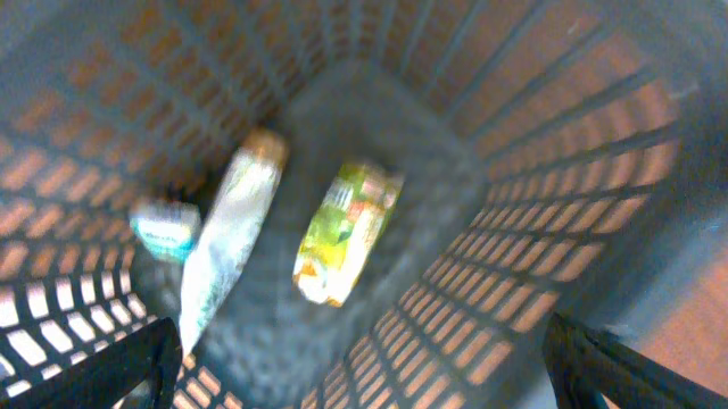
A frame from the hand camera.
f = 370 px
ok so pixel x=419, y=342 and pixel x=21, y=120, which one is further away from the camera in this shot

Ranking pixel x=419, y=342 and pixel x=21, y=120 by depth, the farther comes out as pixel x=419, y=342.

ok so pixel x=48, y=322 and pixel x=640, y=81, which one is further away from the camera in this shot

Ranking pixel x=48, y=322 and pixel x=640, y=81 by depth, the farther comes out as pixel x=48, y=322.

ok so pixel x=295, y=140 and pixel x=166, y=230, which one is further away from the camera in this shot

Ranking pixel x=295, y=140 and pixel x=166, y=230 by depth, the farther comes out as pixel x=295, y=140.

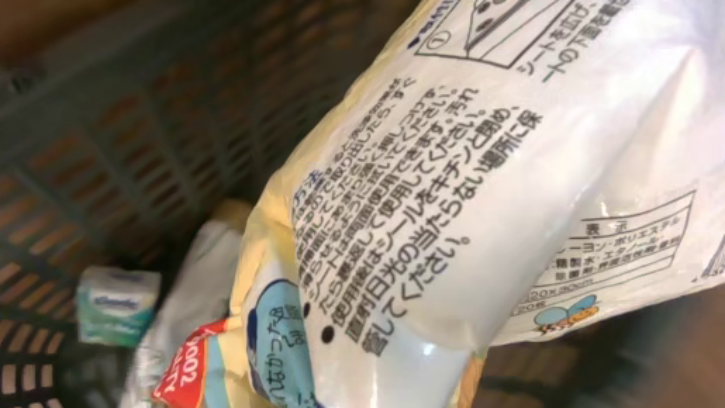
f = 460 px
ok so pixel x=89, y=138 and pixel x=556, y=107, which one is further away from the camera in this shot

Ranking pixel x=89, y=138 and pixel x=556, y=107 by depth, the farther comes out as pixel x=89, y=138.

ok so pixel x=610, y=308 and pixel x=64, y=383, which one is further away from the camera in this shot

Ranking pixel x=610, y=308 and pixel x=64, y=383 by depth, the farther comes out as pixel x=64, y=383.

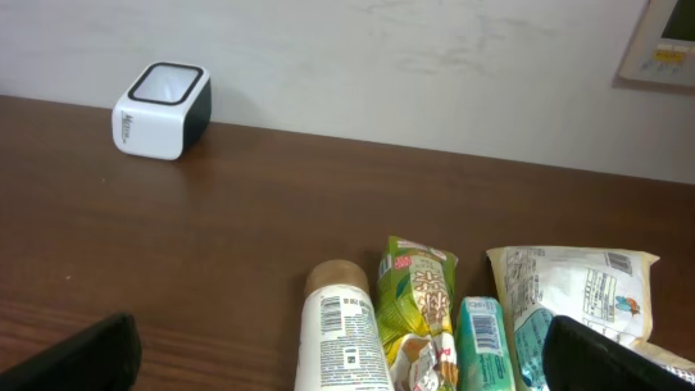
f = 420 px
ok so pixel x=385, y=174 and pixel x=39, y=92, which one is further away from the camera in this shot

Ranking pixel x=385, y=174 and pixel x=39, y=92 by depth, the farther comes out as pixel x=39, y=92.

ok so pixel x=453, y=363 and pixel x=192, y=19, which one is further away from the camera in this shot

Ranking pixel x=453, y=363 and pixel x=192, y=19 by depth, the farther comes out as pixel x=192, y=19.

